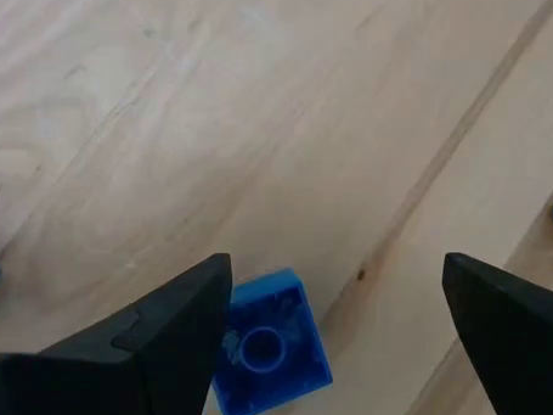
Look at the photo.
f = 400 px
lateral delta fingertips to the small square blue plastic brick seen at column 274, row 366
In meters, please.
left by 0.017
